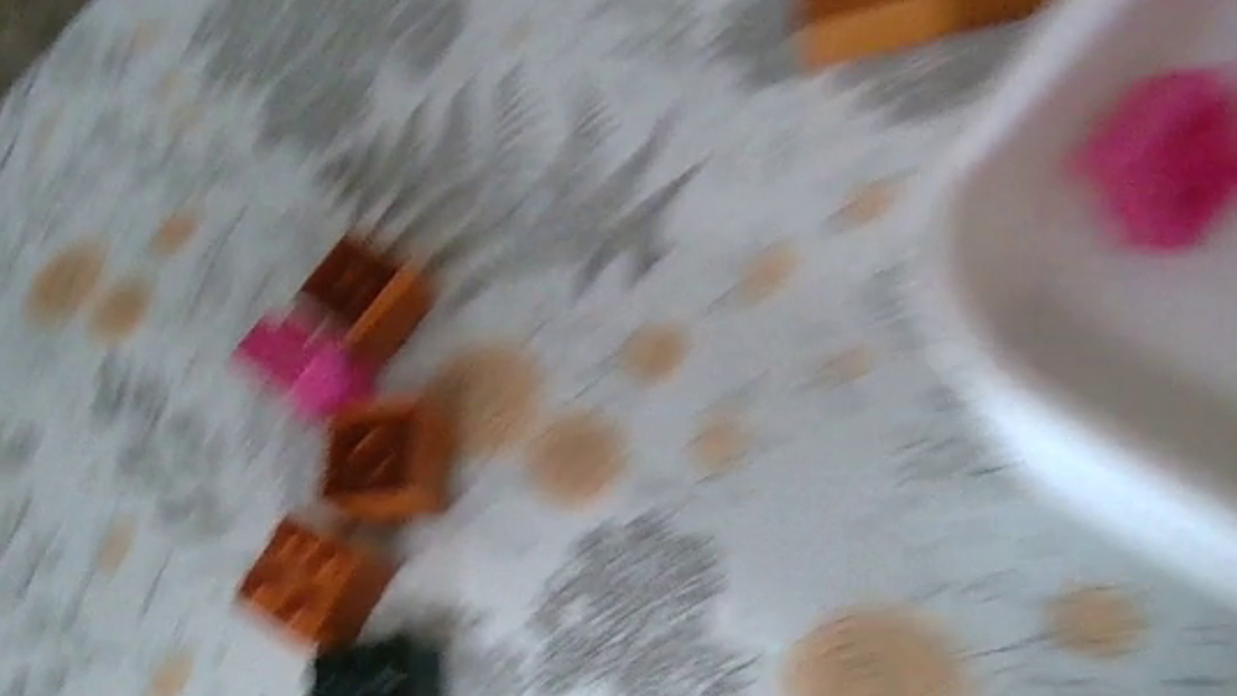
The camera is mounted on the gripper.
If x were measured leftward from the right edge, which of the brown lego near (313,583) and the image centre would have the higher x, the object or the centre? The object.
To spot the orange lego near (389,447) near the end of an edge-to-edge sweep of the photo, should the sweep begin at the right or left edge? Right.
Cutting the print down the middle and keeping only the left piece, would you still have most of the brown lego near (313,583)? Yes.
